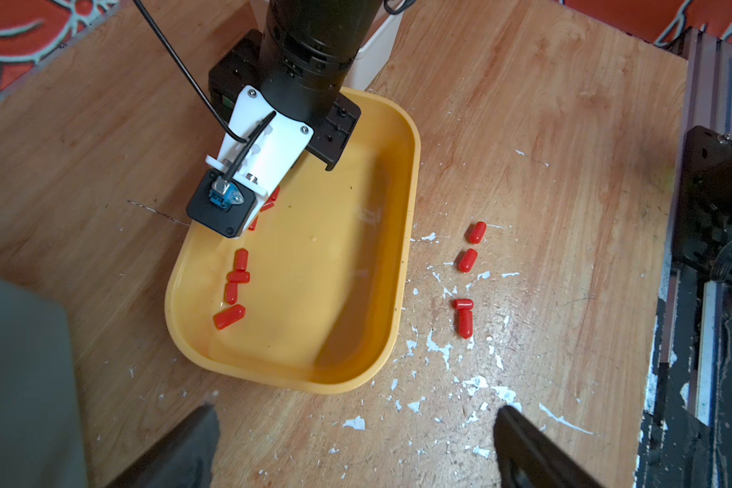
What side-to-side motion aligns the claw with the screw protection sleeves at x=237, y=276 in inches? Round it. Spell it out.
Left by four inches

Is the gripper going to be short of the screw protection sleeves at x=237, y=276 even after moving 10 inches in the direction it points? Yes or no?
No

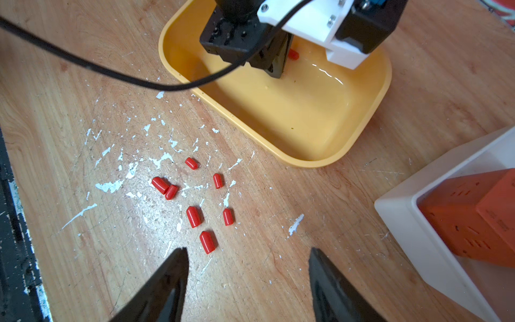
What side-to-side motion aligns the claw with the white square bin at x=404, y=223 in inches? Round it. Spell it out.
Right by six inches

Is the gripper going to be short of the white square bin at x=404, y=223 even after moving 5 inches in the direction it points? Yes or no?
No

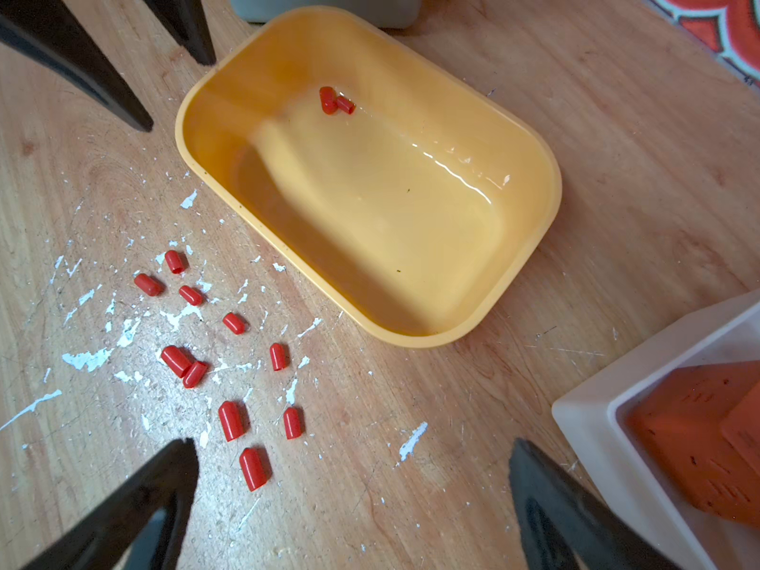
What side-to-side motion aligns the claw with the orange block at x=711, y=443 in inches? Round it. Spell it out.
Right by seven inches

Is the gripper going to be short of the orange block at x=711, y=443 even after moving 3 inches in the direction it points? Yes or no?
No

